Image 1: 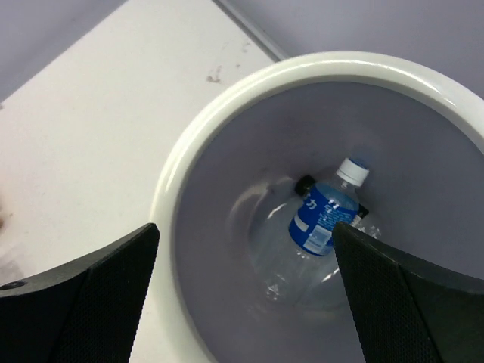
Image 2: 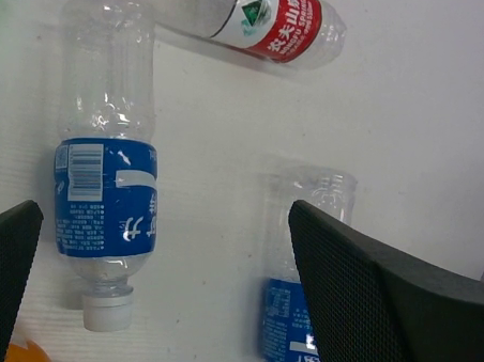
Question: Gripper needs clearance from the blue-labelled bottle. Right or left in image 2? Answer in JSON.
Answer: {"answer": "right"}

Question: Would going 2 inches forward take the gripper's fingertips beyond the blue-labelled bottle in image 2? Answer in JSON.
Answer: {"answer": false}

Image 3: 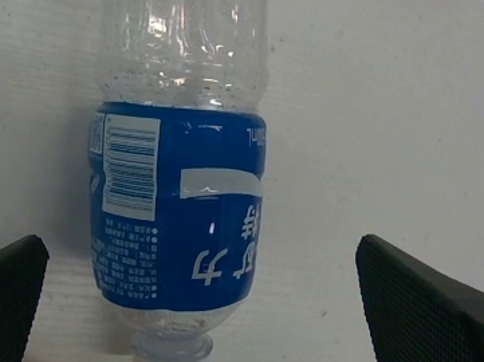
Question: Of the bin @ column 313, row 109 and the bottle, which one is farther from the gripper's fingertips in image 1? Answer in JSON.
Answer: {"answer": "bottle"}

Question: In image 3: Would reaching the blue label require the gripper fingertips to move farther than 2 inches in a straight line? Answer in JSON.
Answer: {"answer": false}

